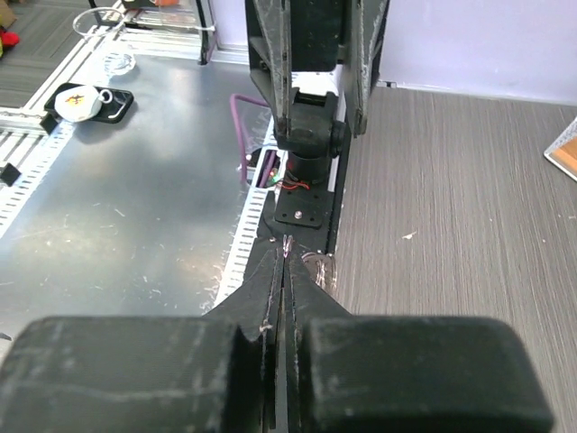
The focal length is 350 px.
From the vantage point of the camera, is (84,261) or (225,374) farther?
(84,261)

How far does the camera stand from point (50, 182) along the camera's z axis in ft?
1.827

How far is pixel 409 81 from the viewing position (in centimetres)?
72.0

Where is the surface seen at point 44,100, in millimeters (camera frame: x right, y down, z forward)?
(-467, -220, 665)

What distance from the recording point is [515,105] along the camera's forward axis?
633mm

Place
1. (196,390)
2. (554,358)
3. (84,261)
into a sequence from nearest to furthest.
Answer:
1. (196,390)
2. (554,358)
3. (84,261)

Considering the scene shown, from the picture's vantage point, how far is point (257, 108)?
2.072ft

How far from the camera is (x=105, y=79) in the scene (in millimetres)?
694

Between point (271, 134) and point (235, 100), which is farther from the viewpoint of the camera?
point (235, 100)

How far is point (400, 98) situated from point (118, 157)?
507mm

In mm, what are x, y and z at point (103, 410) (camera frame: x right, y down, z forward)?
(-16, 16, 29)

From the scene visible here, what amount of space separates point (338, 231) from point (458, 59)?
1.463 feet

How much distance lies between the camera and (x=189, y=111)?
25.02 inches

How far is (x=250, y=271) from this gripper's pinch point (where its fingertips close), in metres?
0.325

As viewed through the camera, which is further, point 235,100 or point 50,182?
point 235,100

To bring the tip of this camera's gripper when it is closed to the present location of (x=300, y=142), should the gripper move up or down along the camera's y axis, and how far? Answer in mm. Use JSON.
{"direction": "up", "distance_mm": 107}

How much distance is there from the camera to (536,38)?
24.22 inches

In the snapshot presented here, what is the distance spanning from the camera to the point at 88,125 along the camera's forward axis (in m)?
0.624

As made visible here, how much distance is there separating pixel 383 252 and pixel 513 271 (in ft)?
0.561

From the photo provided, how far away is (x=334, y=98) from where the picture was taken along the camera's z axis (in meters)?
0.440

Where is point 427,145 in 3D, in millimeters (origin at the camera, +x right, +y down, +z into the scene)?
(230, -117, 585)

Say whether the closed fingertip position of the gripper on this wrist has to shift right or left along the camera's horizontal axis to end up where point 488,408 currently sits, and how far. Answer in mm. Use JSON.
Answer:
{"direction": "right", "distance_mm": 20}

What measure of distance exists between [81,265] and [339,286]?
35.0 cm

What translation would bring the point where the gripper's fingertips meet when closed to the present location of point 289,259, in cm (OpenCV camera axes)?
(0.3, -0.2, -2.0)

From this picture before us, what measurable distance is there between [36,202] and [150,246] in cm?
21.0

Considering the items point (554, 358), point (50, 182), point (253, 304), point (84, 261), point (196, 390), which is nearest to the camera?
point (196, 390)

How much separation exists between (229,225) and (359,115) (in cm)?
34.7
